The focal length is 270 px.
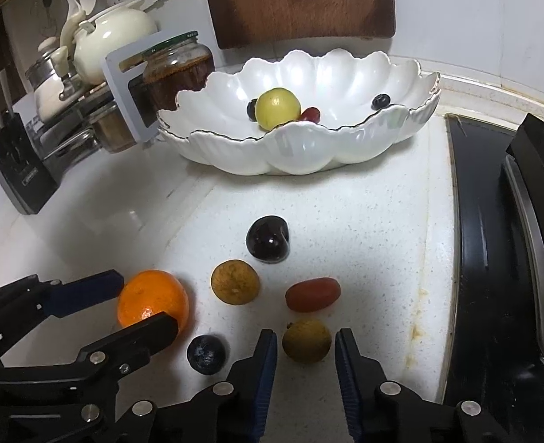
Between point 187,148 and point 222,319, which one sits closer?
point 222,319

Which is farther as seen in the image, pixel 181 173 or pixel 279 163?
pixel 181 173

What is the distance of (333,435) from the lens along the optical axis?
9.3cm

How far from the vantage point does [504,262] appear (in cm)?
12.5

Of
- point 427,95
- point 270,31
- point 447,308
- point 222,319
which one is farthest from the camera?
point 270,31

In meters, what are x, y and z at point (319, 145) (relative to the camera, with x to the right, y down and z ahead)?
(0.029, -0.048, 0.166)

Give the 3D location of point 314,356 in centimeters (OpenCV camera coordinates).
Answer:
(1.8, 6.1, 11.3)

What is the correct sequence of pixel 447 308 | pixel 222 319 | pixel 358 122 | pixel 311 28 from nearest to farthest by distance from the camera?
pixel 447 308 → pixel 222 319 → pixel 358 122 → pixel 311 28

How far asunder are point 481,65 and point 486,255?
0.30m

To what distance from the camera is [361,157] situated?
189mm

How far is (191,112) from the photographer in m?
0.30

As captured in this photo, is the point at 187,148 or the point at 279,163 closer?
the point at 279,163

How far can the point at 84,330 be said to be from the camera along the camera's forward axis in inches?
6.76

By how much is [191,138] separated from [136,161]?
9.54 inches

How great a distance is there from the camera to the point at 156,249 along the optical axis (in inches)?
8.37

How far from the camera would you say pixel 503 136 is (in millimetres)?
225

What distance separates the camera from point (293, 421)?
10.3 centimetres

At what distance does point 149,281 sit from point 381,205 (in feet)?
0.53

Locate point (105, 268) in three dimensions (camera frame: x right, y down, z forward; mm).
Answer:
(-155, 36, 216)

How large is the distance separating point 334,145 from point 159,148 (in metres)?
0.30

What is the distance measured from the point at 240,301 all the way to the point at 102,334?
0.391 feet

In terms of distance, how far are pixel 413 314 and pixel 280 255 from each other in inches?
3.29

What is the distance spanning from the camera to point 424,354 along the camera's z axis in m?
0.11
